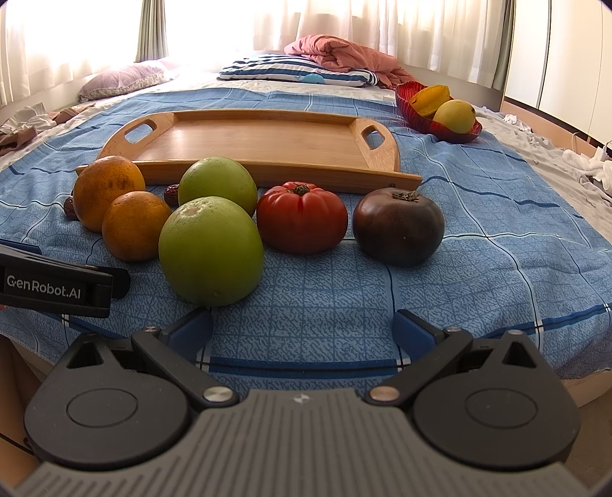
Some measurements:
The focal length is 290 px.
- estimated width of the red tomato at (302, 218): 6.2 cm
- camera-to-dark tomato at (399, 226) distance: 17.2 cm
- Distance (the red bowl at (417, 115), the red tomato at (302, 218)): 48.4 cm
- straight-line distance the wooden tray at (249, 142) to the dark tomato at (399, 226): 26.3 cm
